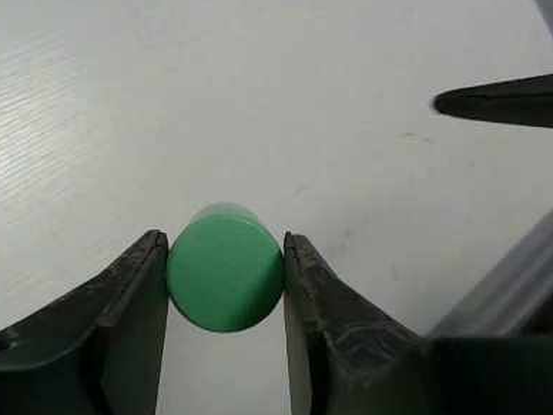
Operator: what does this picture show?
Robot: a dark two-fingered gripper holding a green round-ended object over a pale grey surface, with a dark pointed thing poking in from the right.
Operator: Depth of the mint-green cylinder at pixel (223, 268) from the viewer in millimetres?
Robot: Approx. 138 mm.
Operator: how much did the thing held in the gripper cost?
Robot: i can't tell its price from a photo.
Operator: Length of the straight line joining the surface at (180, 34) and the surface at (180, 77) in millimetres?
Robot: Approx. 31 mm.
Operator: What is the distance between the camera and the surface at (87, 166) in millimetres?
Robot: Approx. 347 mm.
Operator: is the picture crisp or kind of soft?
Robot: it's kind of soft and a bit grainy.
